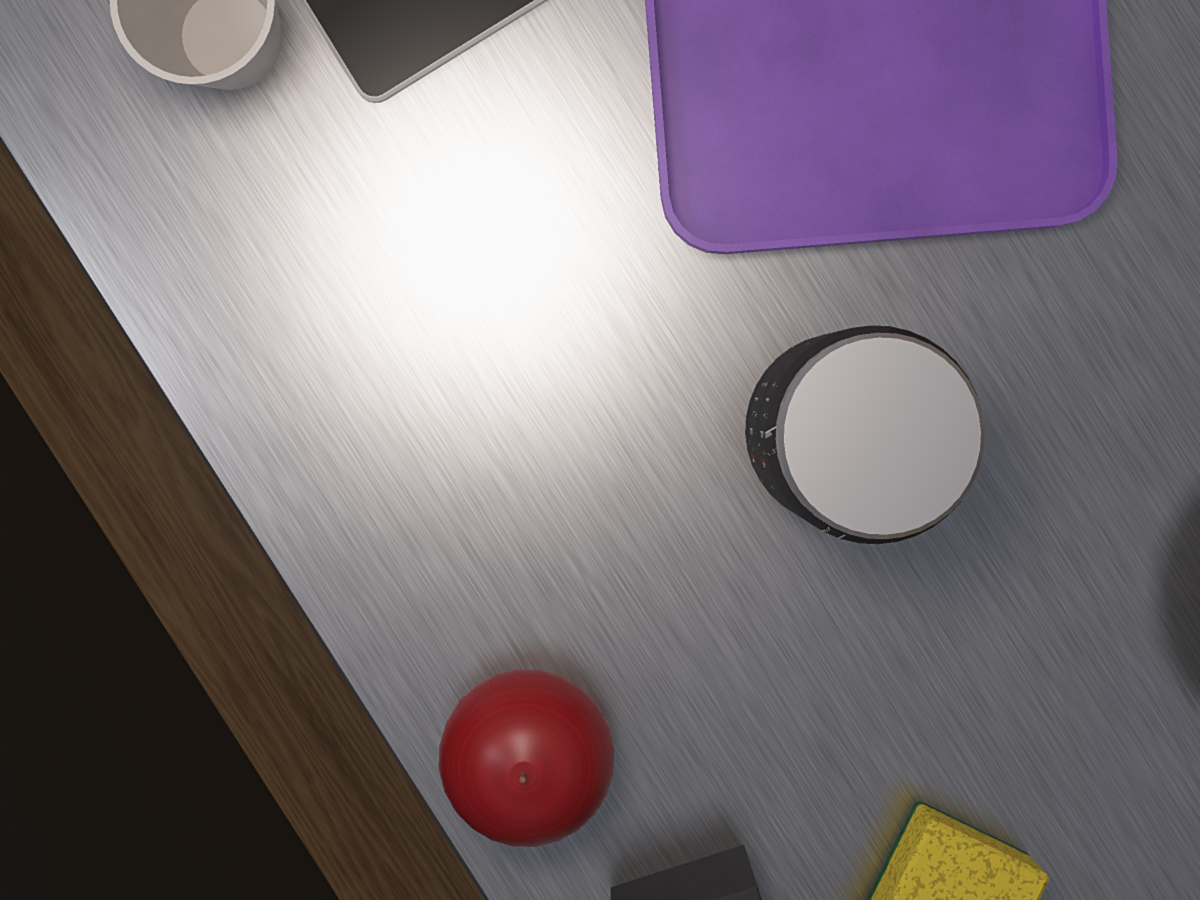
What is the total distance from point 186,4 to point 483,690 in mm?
340

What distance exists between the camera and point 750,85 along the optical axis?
2.781 feet

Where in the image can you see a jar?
(866, 433)

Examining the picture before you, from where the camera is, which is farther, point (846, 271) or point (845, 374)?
point (846, 271)

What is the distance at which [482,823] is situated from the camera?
2.626 ft

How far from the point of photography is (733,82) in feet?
2.781

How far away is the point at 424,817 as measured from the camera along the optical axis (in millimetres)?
1745

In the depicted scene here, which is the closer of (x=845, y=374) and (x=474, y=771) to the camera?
(x=845, y=374)

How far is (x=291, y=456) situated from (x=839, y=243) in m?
0.272

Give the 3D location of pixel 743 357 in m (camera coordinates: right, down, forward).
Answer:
(0.067, -0.043, 0.855)

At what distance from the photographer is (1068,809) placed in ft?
2.829

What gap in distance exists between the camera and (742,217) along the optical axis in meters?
0.850

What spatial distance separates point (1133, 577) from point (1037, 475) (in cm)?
6.6

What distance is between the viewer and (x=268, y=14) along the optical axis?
2.528 ft

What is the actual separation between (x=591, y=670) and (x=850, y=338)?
8.77 inches

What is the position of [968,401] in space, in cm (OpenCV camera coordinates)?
(14.6, -1.9, 72.7)

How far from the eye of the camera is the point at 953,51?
847mm

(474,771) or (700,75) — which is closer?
(474,771)
